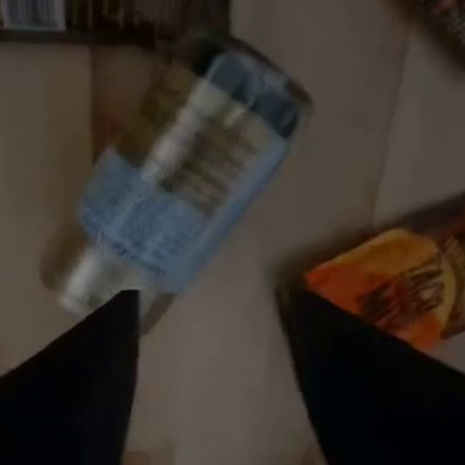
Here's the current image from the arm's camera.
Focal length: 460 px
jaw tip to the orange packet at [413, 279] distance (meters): 0.166
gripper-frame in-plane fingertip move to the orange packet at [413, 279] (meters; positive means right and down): (0.111, 0.046)
